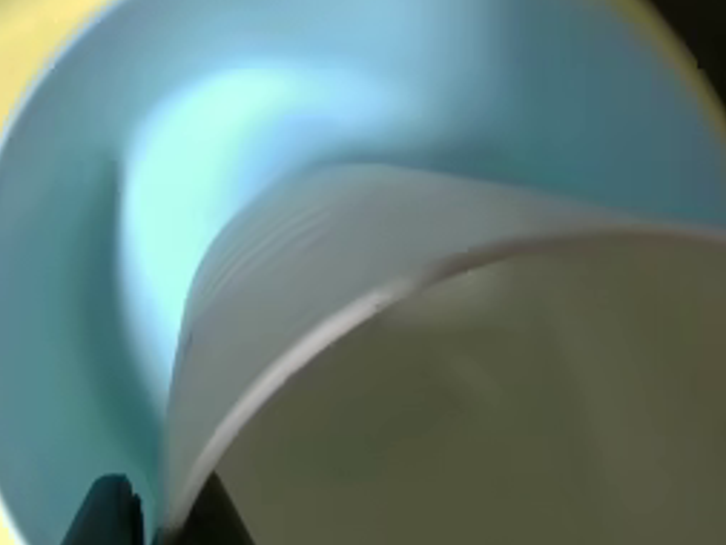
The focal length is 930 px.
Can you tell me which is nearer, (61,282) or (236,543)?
(236,543)

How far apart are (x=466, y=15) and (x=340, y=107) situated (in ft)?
0.096

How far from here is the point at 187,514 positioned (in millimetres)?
81

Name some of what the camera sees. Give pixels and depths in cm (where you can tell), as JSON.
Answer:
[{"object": "light blue bowl", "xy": [93, 248], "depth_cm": 17.2}, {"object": "small white cup", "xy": [578, 477]}]

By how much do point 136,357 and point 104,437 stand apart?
0.016 meters

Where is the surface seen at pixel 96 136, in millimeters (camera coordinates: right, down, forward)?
(-49, -25, 166)

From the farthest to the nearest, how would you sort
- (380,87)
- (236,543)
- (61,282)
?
(380,87), (61,282), (236,543)

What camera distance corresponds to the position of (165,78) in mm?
171

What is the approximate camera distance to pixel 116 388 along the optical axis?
17.4 cm

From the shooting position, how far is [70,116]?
15.7 centimetres

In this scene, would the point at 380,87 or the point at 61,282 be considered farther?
the point at 380,87

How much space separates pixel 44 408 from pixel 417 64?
0.311 ft

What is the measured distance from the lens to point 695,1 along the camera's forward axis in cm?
21.5

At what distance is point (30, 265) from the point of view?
155mm

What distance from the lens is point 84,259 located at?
17.1 centimetres

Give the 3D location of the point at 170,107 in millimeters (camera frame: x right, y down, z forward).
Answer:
(-37, -32, 176)

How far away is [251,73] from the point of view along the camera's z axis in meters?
0.179

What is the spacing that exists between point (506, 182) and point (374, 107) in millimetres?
29
